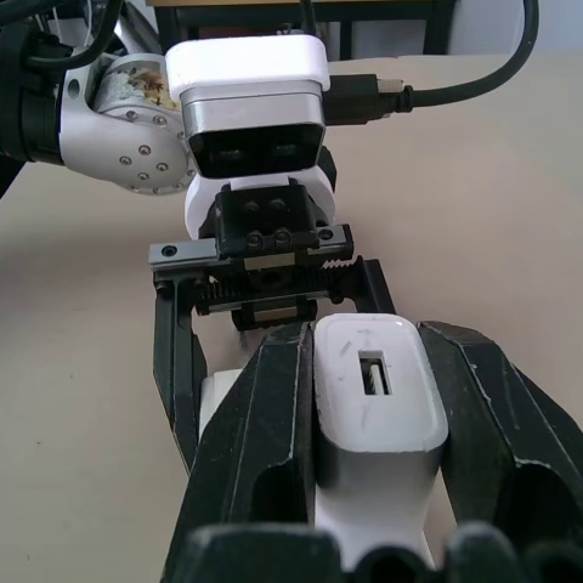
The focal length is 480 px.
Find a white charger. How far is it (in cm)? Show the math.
Position in the image: (374, 407)
Opposite edges: (318, 439), (446, 438)
Apparent size = √((446 − 318)² + (439 − 438)²) = 128 px
Actual size ≈ 2.0 cm
Depth = focal length × actual size / apparent size = 480 × 2.0 / 128 = 7.5 cm
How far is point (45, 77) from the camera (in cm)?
21.2
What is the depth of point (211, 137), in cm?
13.6
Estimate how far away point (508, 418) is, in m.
0.06
